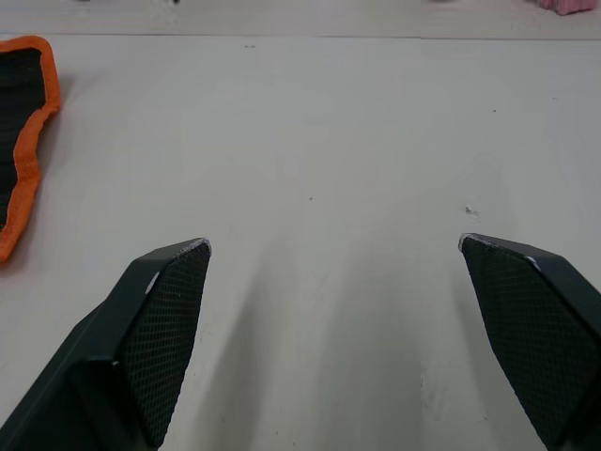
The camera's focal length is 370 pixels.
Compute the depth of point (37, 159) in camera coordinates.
Close to 0.198 m.
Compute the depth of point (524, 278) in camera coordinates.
Close to 0.074 m.
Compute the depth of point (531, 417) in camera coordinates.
Close to 0.072 m.
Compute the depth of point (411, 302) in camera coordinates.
Close to 0.122 m.
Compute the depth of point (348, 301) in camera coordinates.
Close to 0.125 m.
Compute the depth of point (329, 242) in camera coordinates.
Close to 0.143 m.
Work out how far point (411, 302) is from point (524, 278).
Close to 0.052 m.
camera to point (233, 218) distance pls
Around 0.155 m.
